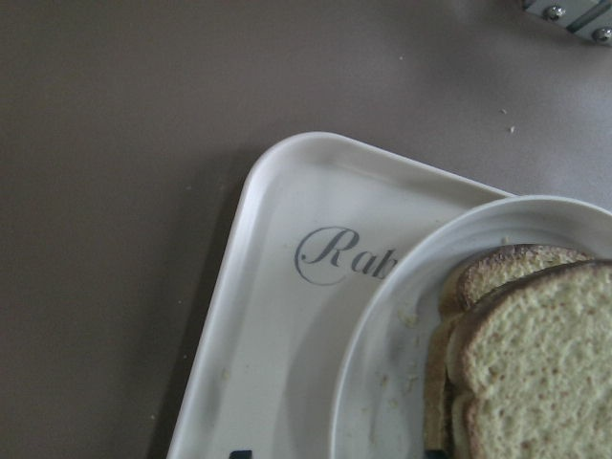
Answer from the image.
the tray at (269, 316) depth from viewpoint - 18.5 cm
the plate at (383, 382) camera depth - 18.1 cm
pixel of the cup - not found
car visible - N
